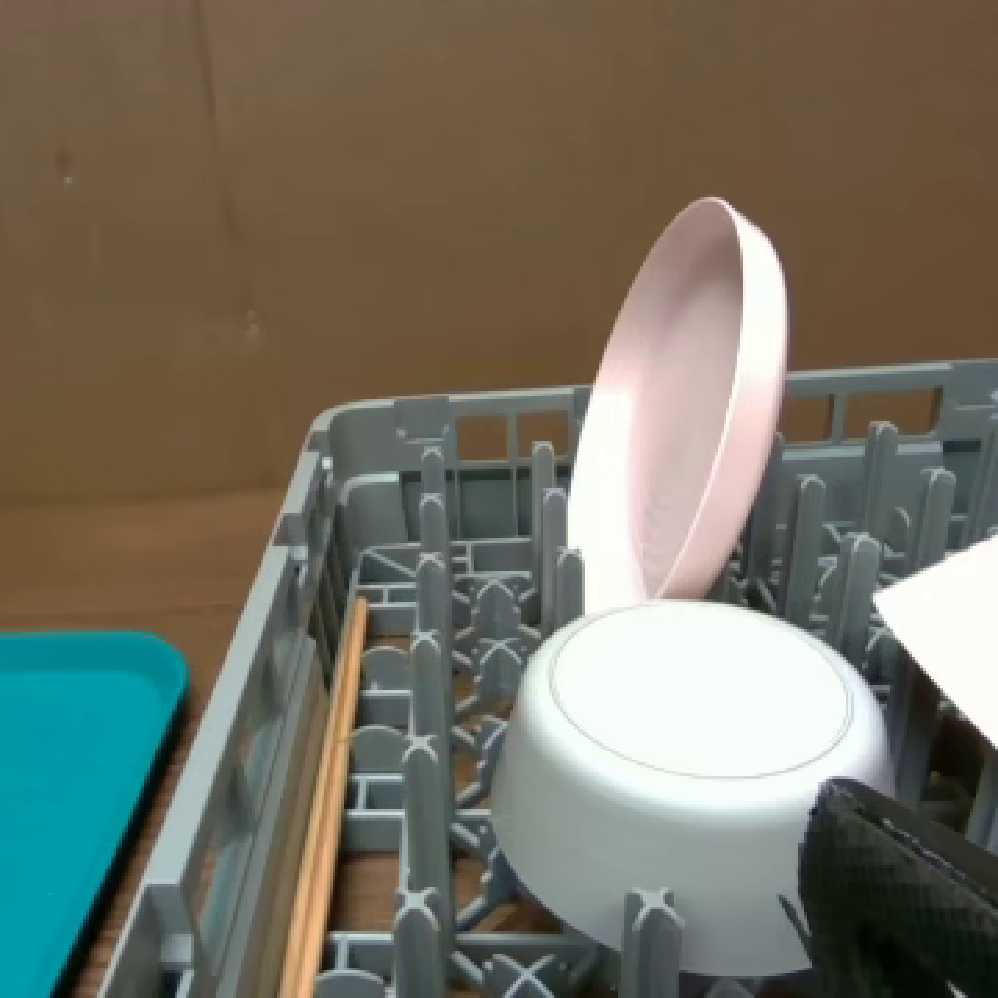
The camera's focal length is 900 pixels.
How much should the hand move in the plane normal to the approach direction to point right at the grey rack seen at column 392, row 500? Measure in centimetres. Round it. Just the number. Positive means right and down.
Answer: 1, 13
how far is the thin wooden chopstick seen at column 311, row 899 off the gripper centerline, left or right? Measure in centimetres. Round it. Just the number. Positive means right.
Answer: -2
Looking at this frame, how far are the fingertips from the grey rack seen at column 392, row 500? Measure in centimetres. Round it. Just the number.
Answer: 39
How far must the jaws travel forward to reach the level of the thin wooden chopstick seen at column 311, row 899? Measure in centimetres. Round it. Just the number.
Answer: 13
